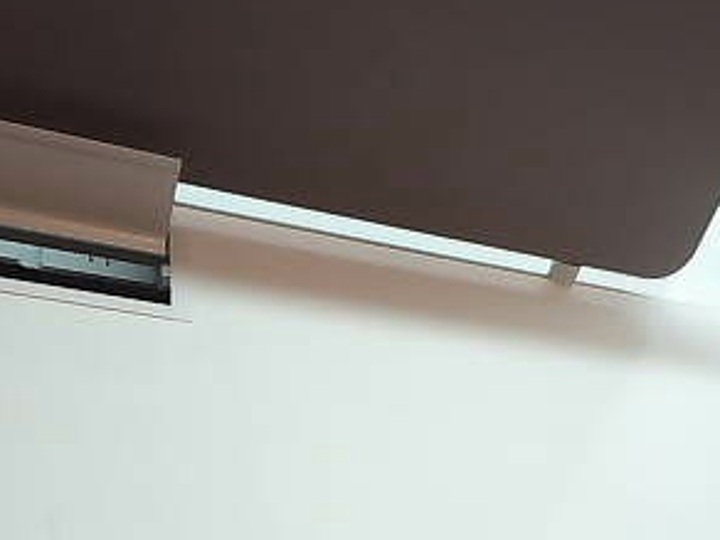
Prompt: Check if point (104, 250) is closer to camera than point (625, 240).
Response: yes

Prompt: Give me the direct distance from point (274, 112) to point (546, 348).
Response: 250 millimetres

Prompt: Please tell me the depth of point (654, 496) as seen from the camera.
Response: 672 millimetres

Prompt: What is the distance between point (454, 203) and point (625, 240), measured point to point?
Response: 147 millimetres

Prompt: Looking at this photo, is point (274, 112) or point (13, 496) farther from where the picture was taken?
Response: point (274, 112)

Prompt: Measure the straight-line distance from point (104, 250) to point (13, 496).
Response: 246 millimetres

